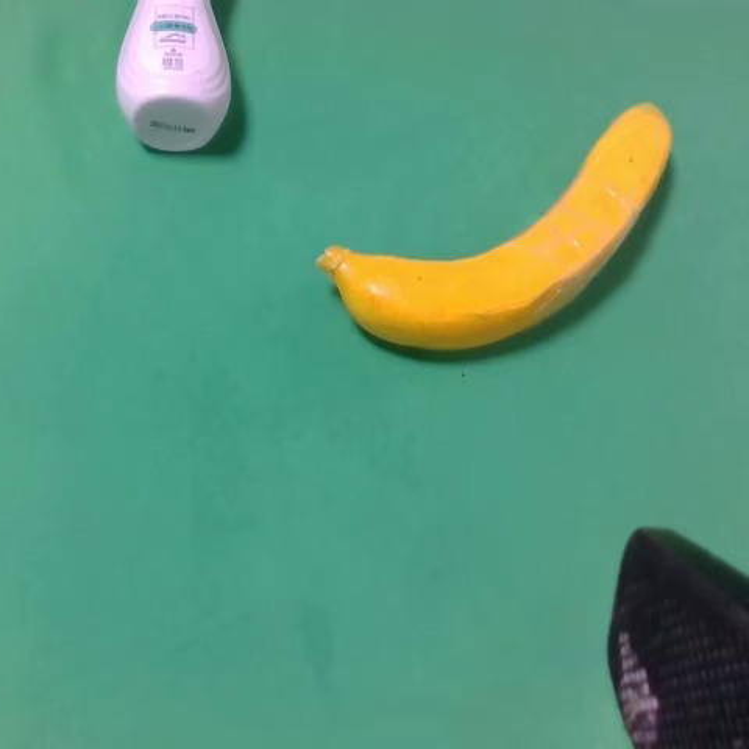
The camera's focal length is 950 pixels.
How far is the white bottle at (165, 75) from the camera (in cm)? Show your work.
True size ≈ 4.7 cm
Opposite edges: (117, 75), (230, 75)
Size in the image = 230 - 117 = 113 px
Distance from the camera = focal length * true size / size in the image = 950 * 4.7 / 113 = 39.5 cm
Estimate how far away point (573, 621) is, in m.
0.344
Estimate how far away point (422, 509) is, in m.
0.359
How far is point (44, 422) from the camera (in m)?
0.362
